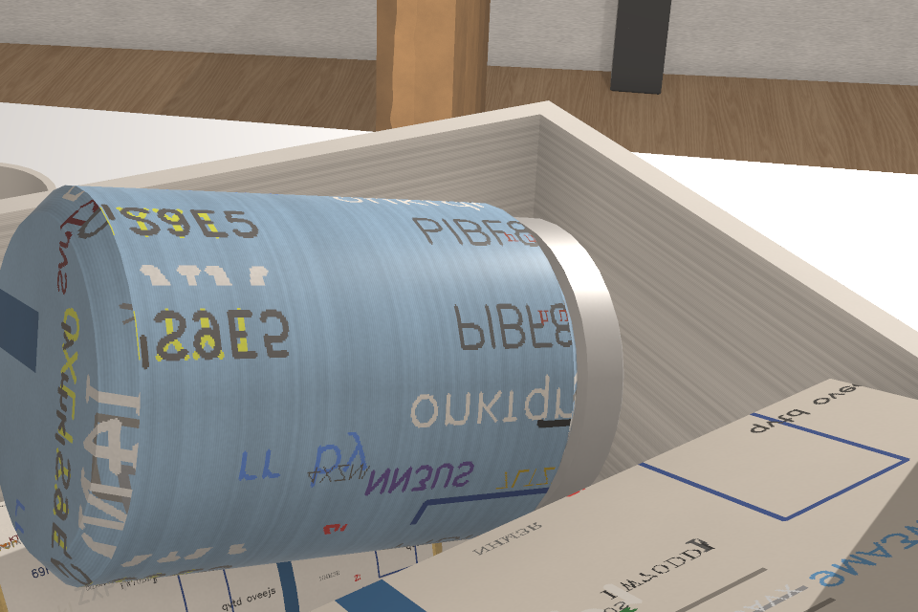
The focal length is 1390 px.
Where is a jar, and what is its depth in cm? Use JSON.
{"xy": [291, 377], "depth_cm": 28.4}
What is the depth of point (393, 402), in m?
0.298
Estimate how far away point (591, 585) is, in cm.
26.5
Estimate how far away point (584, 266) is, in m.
0.344
